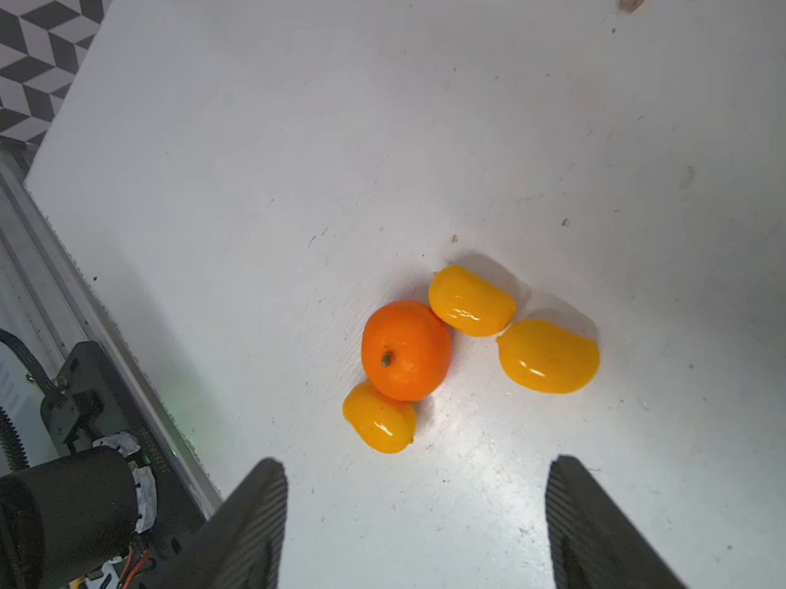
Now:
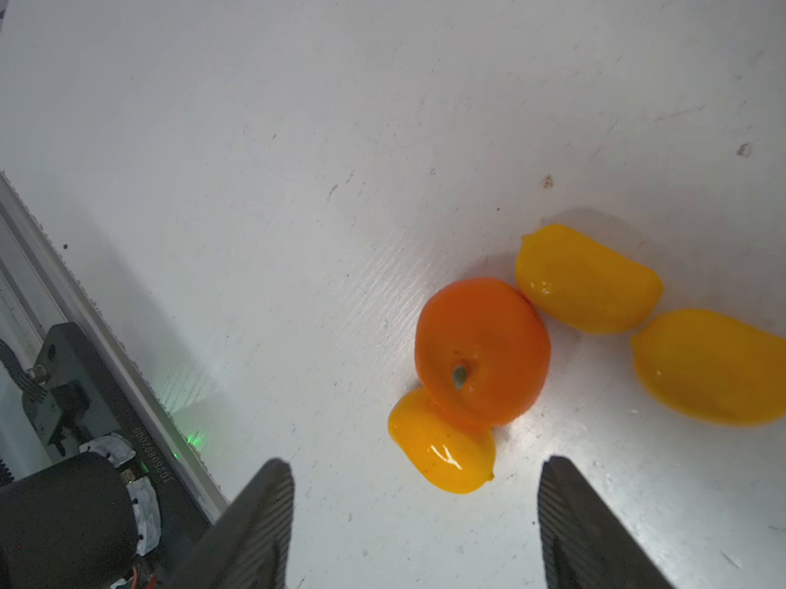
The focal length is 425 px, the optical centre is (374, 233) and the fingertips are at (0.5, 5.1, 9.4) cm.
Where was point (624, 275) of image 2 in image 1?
[495, 299]
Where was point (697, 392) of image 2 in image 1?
[537, 373]
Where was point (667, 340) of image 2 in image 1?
[519, 340]
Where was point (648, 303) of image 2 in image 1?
[509, 317]
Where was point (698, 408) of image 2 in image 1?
[538, 384]
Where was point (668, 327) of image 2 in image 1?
[520, 332]
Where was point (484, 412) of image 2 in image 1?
[406, 392]
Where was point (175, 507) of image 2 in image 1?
[169, 493]
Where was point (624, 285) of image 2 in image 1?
[495, 306]
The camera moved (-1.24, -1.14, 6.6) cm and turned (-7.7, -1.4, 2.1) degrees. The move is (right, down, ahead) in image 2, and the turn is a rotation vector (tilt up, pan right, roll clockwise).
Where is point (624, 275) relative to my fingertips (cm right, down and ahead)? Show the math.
Match in image 1: (495, 299)
Lens distortion: small
Without the rotation = (495, 299) rotated by (7.7, 1.4, -2.1) degrees = (506, 237)
Parallax in x = 506 - 624 = -118 px
Pixels from centre = 506 - 374 = 132 px
Depth = (focal length * move right - pixels from centre * move ahead) / parallax = (425 * (-1.24) - 132 * 6.6) / (-118) = (-527 - 871.2) / (-118) = -1398.2 / (-118) = 11.8 cm
Right of the camera = (x - centre x) * depth / focal length = (624 - 374) * 11.8 / 425 = 6.9 cm
Down from the camera = (y - centre y) * depth / focal length = (275 - 233) * 11.8 / 425 = 1.2 cm
Offset = (right, down, depth) - fingertips = (6.9, 1.2, 11.8) - (0.5, 5.1, 9.4) = (6.4, -3.9, 2.4) cm
Between the fingers? no
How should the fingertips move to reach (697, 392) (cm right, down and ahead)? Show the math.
Match in image 1: (537, 373)
Lens distortion: small
Without the rotation = (537, 373) rotated by (7.7, 1.4, -2.1) degrees = (547, 307)
Parallax in x = 547 - 697 = -150 px
Pixels from centre = 547 - 374 = 173 px
Depth = (focal length * move right - pixels from centre * move ahead) / parallax = (425 * (-1.24) - 173 * 6.6) / (-150) = (-527 - 1141.8) / (-150) = -1668.8 / (-150) = 11.1 cm
Right of the camera ~ 8.4 cm
Down from the camera ~ 3.9 cm
Offset = (right, down, depth) - fingertips = (8.4, 3.9, 11.1) - (0.5, 5.1, 9.4) = (7.9, -1.2, 1.7) cm
Between the fingers? no
